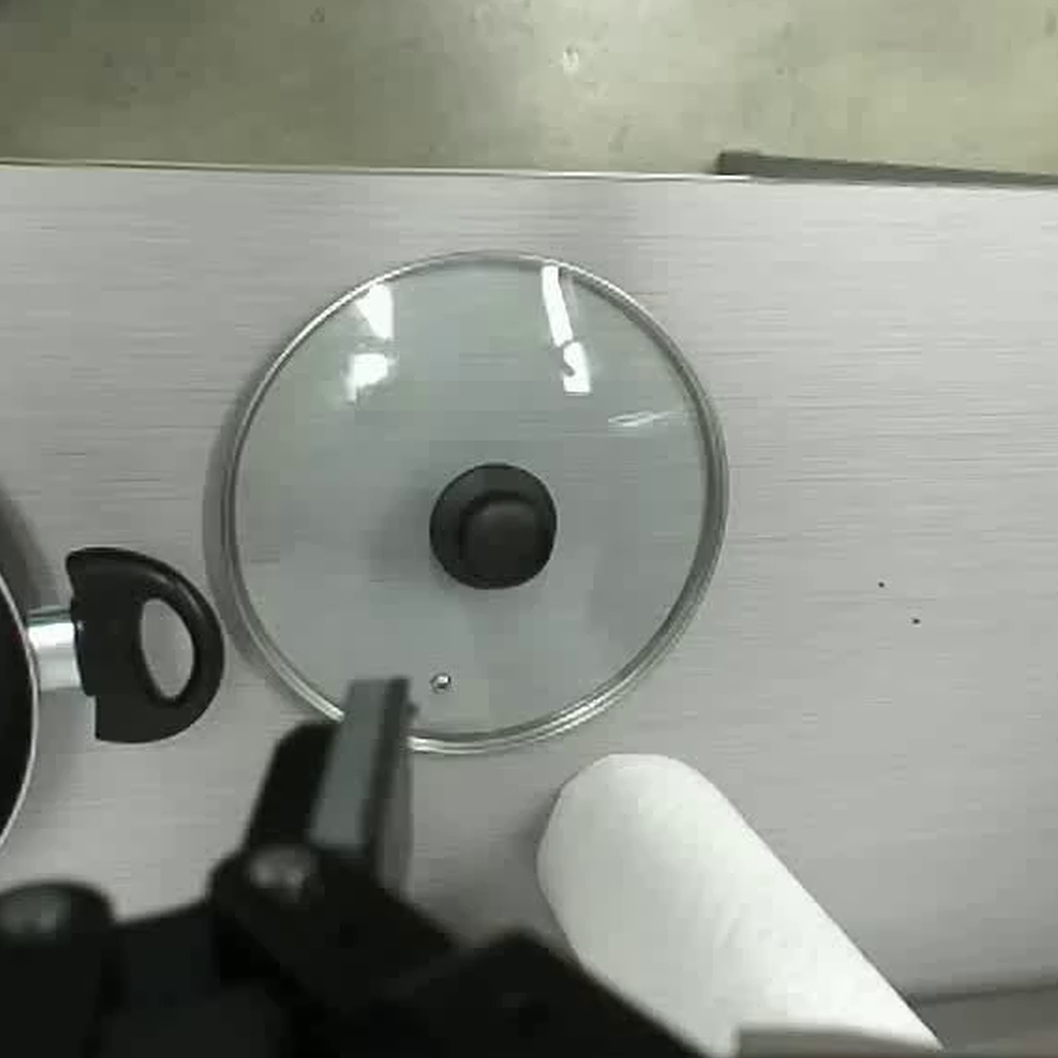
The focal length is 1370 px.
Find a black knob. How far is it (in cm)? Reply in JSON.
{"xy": [501, 536], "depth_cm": 61.4}
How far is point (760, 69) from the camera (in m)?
1.589
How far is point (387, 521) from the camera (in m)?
0.654
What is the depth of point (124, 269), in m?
0.593
